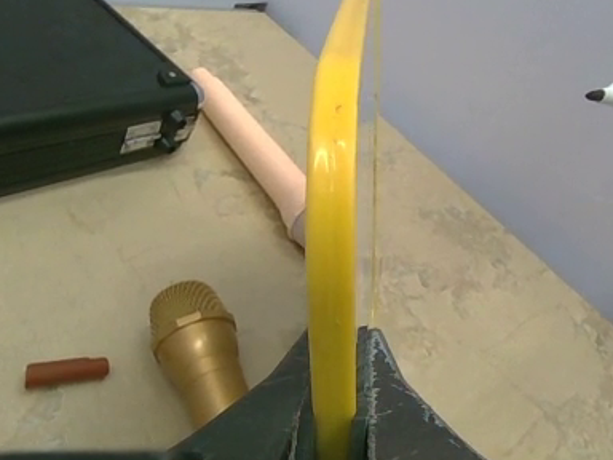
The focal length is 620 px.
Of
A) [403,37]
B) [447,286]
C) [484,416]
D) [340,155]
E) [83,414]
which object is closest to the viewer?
[340,155]

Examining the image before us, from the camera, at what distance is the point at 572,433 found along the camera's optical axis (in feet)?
1.633

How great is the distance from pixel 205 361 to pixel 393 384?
10.09 inches

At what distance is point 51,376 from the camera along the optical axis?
337 millimetres

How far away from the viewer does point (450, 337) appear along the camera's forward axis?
1.709ft

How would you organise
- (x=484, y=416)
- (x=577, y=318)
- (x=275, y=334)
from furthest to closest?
(x=577, y=318) > (x=484, y=416) > (x=275, y=334)

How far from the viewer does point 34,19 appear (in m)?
0.478

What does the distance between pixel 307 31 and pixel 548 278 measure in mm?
473

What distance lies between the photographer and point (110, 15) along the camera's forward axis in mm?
534

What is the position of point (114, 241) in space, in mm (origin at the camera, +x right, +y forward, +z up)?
(-128, 436, -8)

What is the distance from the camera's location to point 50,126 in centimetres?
41.1

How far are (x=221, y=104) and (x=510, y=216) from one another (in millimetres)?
387

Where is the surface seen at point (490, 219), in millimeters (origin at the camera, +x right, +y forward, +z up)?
(219, 722, 12)

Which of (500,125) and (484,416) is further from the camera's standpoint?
(500,125)

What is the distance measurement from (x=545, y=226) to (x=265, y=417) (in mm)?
706

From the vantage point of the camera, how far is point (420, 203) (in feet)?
2.198

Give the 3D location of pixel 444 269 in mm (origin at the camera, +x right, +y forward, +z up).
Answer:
(134, 594, -38)

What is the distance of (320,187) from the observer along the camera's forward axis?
0.271ft

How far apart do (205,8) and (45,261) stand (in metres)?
0.527

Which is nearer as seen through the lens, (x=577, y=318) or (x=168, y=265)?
(x=168, y=265)

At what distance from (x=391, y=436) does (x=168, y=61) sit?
47.9cm

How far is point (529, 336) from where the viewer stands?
57.5 cm
